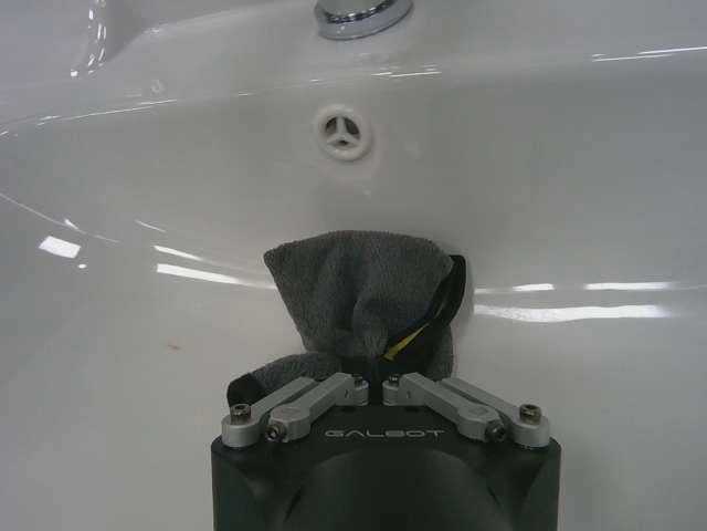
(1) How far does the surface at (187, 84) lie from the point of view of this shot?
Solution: Roughly 24.3 centimetres
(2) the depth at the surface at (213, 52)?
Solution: Roughly 25.7 centimetres
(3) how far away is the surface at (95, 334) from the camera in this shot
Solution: Roughly 29.5 centimetres
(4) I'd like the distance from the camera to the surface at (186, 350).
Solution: Roughly 27.6 centimetres
